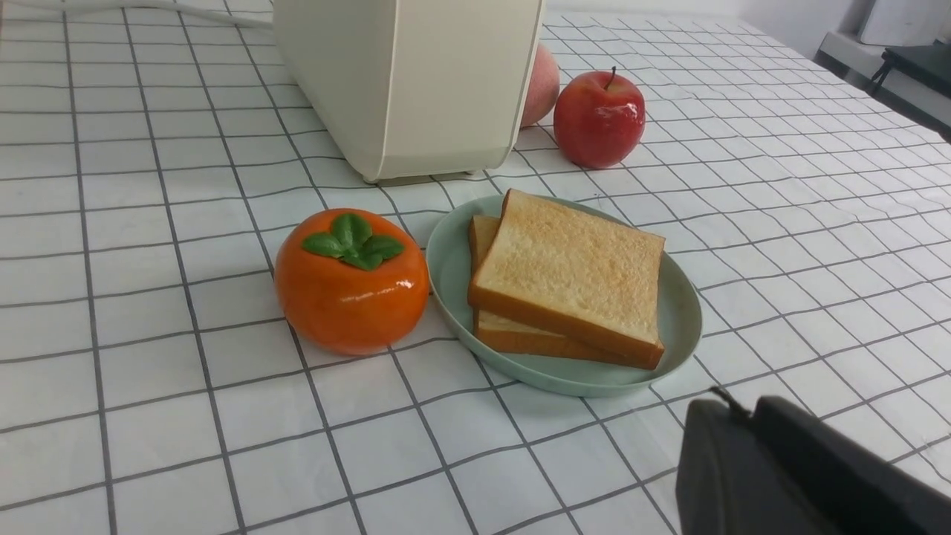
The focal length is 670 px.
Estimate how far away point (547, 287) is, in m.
0.386
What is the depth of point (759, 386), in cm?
42.3
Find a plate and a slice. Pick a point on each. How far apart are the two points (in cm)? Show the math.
Plate: pixel (566, 376), depth ~ 38.6 cm
Slice: pixel (566, 276), depth ~ 39.9 cm
Difference in the image plane ~ 5.8 cm
Depth difference = 39.9 - 38.6 = 1.3 cm
Straight-line distance = sqrt(difference in the image plane**2 + depth difference**2) = sqrt(5.8**2 + 1.3**2) = 5.9 cm
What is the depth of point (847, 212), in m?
0.645
